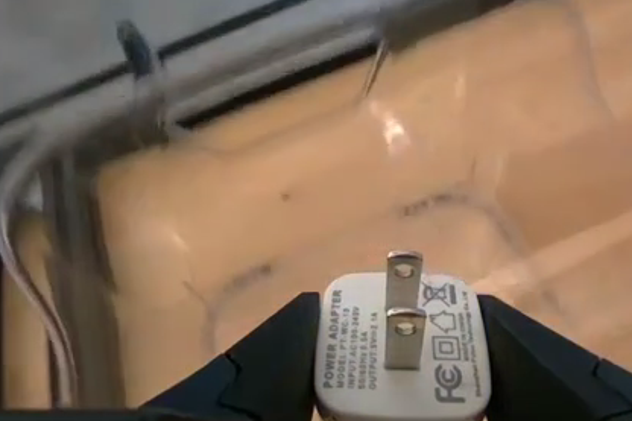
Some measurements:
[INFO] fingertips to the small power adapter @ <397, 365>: 2.4 cm
